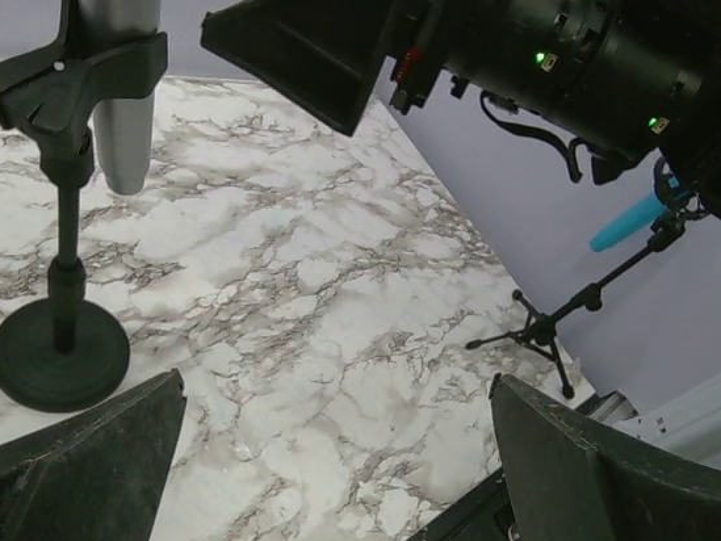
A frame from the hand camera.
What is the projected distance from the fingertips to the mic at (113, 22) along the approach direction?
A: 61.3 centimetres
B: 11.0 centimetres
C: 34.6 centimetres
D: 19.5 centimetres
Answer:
D: 19.5 centimetres
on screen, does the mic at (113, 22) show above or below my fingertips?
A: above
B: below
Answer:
A: above
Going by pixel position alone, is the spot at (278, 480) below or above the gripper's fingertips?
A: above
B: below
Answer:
B: below
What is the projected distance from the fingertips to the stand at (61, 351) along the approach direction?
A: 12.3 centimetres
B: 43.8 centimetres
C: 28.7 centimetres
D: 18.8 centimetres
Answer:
D: 18.8 centimetres
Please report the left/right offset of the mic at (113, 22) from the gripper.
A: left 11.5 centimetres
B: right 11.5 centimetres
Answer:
A: left 11.5 centimetres
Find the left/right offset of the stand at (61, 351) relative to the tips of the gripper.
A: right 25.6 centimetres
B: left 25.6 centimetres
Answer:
B: left 25.6 centimetres
